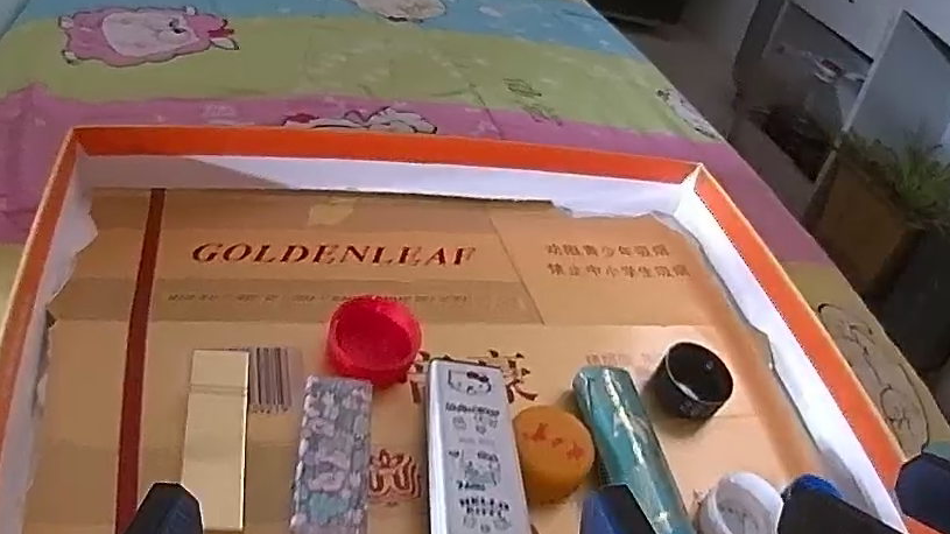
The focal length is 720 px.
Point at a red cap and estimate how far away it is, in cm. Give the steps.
Location: (373, 336)
Endpoints: (326, 325), (419, 354)
Apparent span = sqrt((419 - 326)^2 + (354 - 325)^2) = 97 px
Actual span ≈ 3.2 cm
Distance = focal length * actual span / apparent span = 720 * 3.2 / 97 = 23.8 cm
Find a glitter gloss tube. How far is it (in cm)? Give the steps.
Location: (328, 500)
Endpoints: (290, 517), (368, 521)
Apparent span = sqrt((368 - 290)^2 + (521 - 517)^2) = 78 px
Actual span ≈ 2.0 cm
Distance = focal length * actual span / apparent span = 720 * 2.0 / 78 = 18.5 cm
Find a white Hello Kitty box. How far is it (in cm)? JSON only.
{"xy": [473, 471], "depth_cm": 19.2}
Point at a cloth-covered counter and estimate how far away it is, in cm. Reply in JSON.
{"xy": [316, 22], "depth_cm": 47.1}
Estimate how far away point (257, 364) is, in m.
0.232
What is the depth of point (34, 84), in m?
0.348
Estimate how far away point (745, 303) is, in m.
0.302
